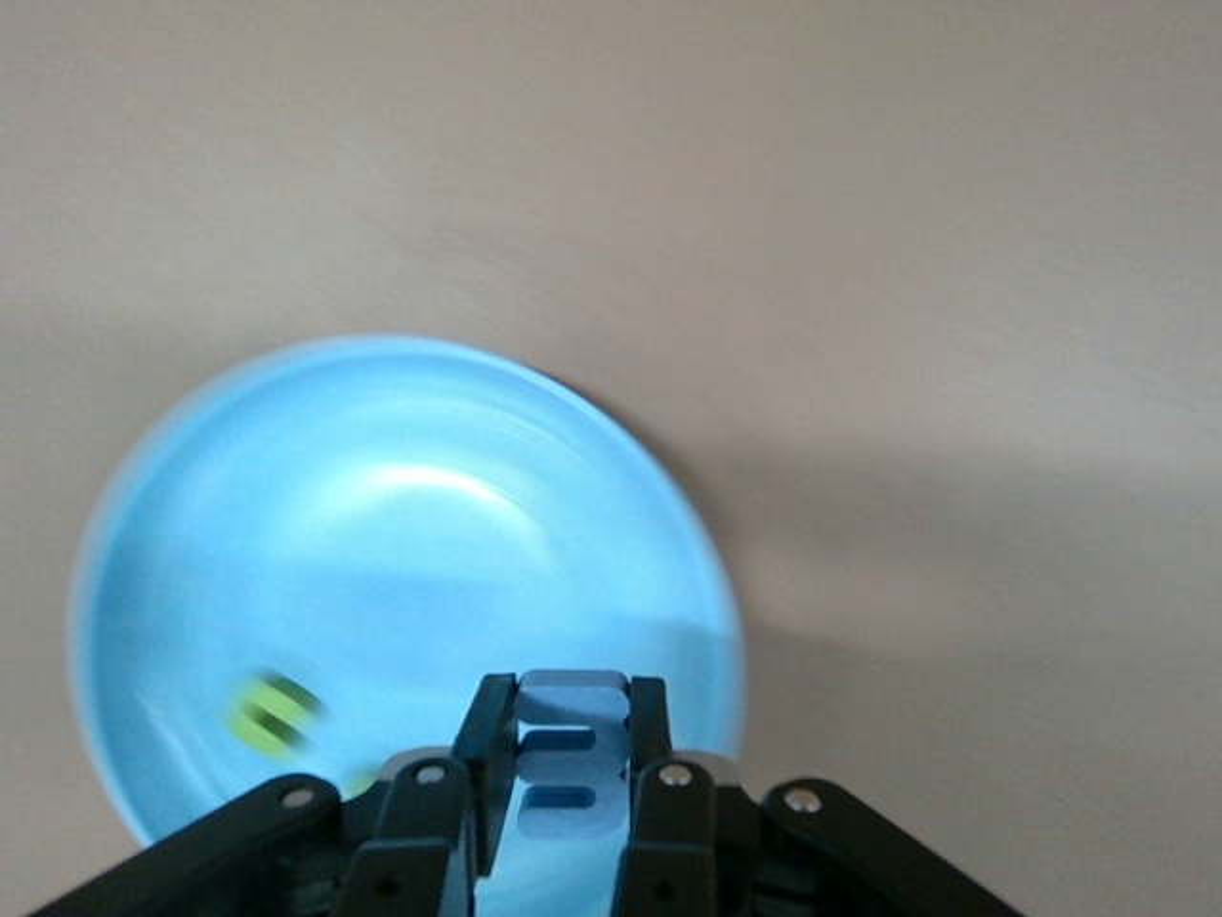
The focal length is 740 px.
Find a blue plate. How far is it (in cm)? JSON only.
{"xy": [371, 524], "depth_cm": 23.7}
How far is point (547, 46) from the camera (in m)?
0.226
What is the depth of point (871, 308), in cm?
23.0
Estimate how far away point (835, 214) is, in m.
0.228
